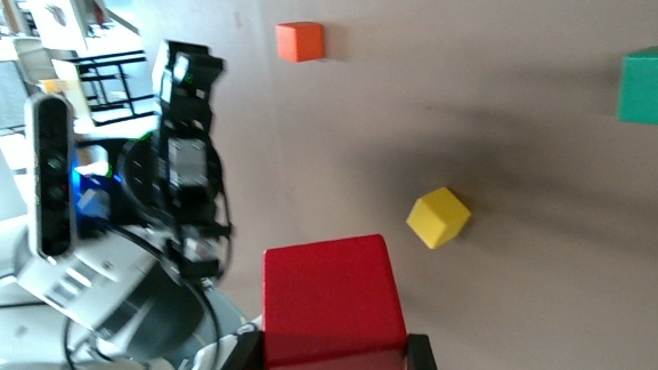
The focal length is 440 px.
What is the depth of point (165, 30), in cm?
117.1
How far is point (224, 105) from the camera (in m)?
1.029
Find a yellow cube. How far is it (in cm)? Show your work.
Pixel: (437, 218)
Opposite edges: (418, 235), (456, 197)
Span in pixels = sqrt((456 - 418)^2 + (235 - 197)^2) = 54 px
Physical span ≈ 6.7 cm
Depth = focal length * physical span / span in pixels = 440 * 6.7 / 54 = 54.6 cm
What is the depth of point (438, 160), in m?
0.561
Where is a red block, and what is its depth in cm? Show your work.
Pixel: (335, 338)
Opposite edges: (263, 334), (401, 314)
Span in pixels = sqrt((401 - 263)^2 + (334 - 314)^2) = 139 px
Physical span ≈ 4.9 cm
Depth = focal length * physical span / span in pixels = 440 * 4.9 / 139 = 15.5 cm
